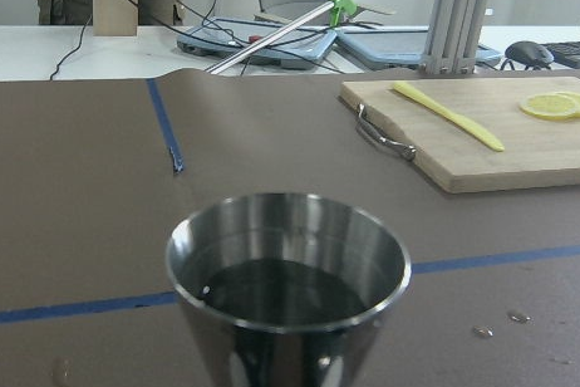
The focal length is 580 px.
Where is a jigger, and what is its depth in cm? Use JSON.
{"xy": [288, 280], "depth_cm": 20.9}
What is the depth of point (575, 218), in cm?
45.6
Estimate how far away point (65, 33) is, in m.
1.261
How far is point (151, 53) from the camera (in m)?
1.160
